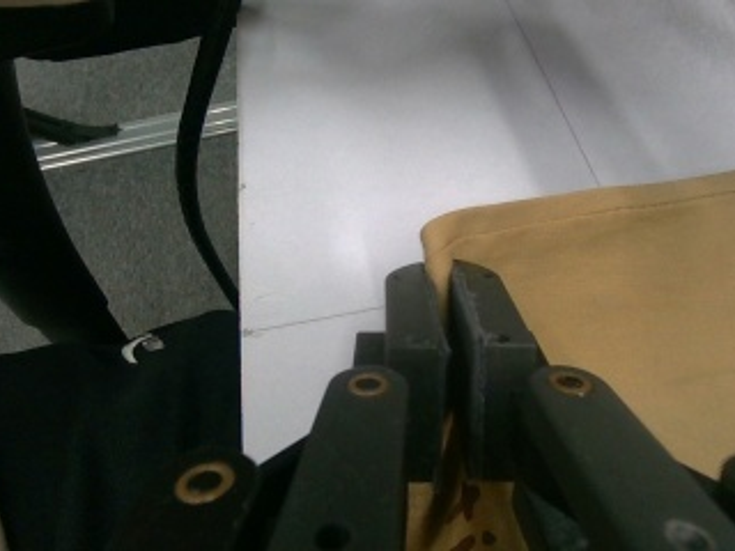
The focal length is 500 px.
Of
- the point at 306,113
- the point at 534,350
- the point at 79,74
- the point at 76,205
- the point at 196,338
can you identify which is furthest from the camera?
the point at 79,74

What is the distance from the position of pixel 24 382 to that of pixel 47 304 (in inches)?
3.37

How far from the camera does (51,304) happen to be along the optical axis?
1.061 feet

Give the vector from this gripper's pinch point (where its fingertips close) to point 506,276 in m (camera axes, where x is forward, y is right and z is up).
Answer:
(0.005, 0.018, 0.006)

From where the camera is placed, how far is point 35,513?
0.201 m

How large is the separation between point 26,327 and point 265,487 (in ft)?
3.584

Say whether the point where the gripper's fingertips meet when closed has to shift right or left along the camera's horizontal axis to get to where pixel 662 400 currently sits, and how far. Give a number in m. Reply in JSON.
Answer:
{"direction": "right", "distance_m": 0.042}

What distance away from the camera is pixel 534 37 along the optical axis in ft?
0.585

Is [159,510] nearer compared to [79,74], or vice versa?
[159,510]

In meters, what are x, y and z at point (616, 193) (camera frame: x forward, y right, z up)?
(0.125, 0.064, 0.021)

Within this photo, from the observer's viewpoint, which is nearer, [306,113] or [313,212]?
[313,212]

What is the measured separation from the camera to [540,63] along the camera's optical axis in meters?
0.171

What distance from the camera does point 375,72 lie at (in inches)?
6.99

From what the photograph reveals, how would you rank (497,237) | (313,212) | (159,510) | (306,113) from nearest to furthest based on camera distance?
1. (159,510)
2. (497,237)
3. (313,212)
4. (306,113)

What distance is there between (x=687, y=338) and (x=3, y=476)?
253mm

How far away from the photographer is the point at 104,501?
206 millimetres

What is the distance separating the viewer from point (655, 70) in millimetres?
164

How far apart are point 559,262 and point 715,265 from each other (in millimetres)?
35

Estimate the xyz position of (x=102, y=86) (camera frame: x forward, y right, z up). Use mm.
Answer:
(1179, -612, 439)

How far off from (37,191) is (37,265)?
0.054 meters

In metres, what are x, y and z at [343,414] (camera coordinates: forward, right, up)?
(0.064, -0.003, -0.018)

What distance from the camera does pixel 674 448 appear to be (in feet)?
0.288

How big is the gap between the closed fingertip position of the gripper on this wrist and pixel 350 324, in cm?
2.8

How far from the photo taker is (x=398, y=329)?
0.269ft

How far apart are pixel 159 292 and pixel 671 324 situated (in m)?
0.933

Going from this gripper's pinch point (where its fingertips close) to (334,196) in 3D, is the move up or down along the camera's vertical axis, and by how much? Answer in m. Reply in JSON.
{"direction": "up", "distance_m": 0.030}

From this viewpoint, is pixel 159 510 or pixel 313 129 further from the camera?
pixel 313 129
